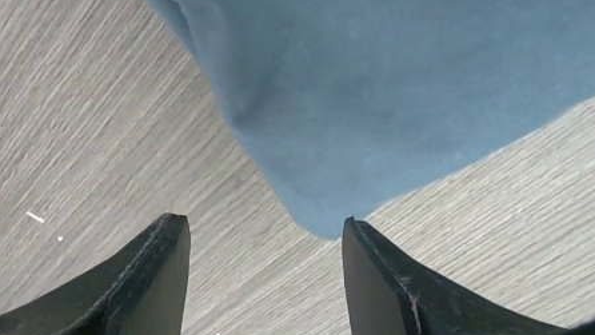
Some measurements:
Q1. Tell me whether the jaws would still fall short of the blue-grey cloth seen at x=391, y=6 once pushed 11 cm along their axis. Yes or no?
A1. no

Q2. how far left-right is the blue-grey cloth seen at x=391, y=6 relative to the hand
Report lengths in cm. Tell me briefly.
A2. Probably 4.6 cm to the right.

